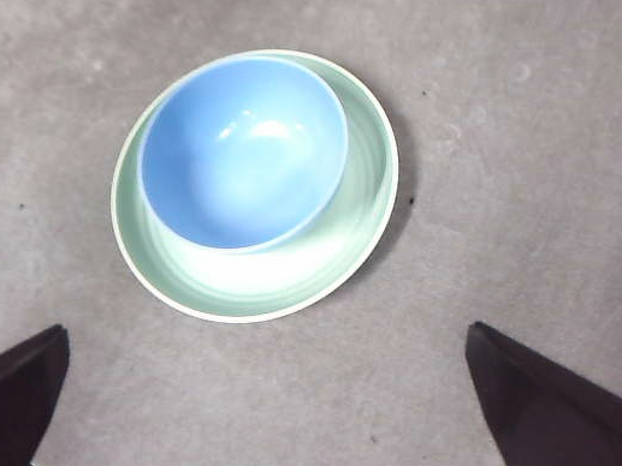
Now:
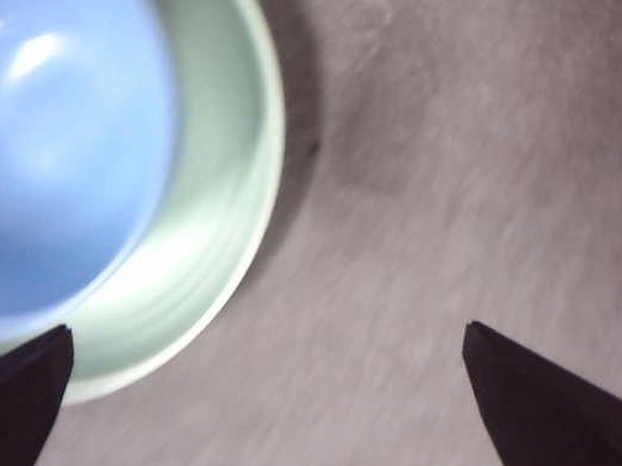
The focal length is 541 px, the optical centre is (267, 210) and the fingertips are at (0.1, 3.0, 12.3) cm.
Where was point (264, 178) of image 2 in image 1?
[383, 209]
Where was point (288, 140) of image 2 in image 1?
[397, 192]
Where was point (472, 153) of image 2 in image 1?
[510, 208]
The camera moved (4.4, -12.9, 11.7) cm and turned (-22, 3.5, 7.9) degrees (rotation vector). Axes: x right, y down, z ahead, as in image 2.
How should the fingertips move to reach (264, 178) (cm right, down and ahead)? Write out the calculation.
Same point in image 1: (383, 209)
Lens distortion: small
Corrected for the turn = (383, 209) rotated by (22, -3.5, -7.9) degrees = (340, -23)
Parallax in y = -23 - 178 = -201 px
Pixels from centre = -23 - 210 = -233 px
Depth = (focal length * move down - pixels from centre * move ahead) / parallax = (541 * (-12.9) - (-233) * 11.7) / (-201) = (-6978.9 - (-2726.1)) / (-201) = -4252.8 / (-201) = 21.2 cm
Right of the camera = (x - centre x) * depth / focal length = (264 - 267) * 21.2 / 541 = -0.1 cm
Down from the camera = (y - centre y) * depth / focal length = (178 - 210) * 21.2 / 541 = -1.3 cm
From the fingertips = (right, down, depth) - fingertips = (-0.1, -1.3, 21.2) - (0.1, 3.0, 12.3) = (-0.2, -4.3, 8.9) cm
Would the fingertips close on that exact spot? no
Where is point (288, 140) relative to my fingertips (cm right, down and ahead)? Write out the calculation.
Same point in image 1: (397, 192)
Lens distortion: small
Corrected for the turn = (397, 192) rotated by (22, -3.5, -7.9) degrees = (354, -45)
Parallax in y = -45 - 140 = -185 px
Pixels from centre = -45 - 210 = -255 px
Depth = (focal length * move down - pixels from centre * move ahead) / parallax = (541 * (-12.9) - (-255) * 11.7) / (-185) = (-6978.9 - (-2983.5)) / (-185) = -3995.4 / (-185) = 21.6 cm
Right of the camera = (x - centre x) * depth / focal length = (288 - 267) * 21.6 / 541 = 0.8 cm
Down from the camera = (y - centre y) * depth / focal length = (140 - 210) * 21.6 / 541 = -2.8 cm
From the fingertips = (right, down, depth) - fingertips = (0.8, -2.8, 21.6) - (0.1, 3.0, 12.3) = (0.7, -5.8, 9.3) cm
Would the fingertips close on that exact spot? no
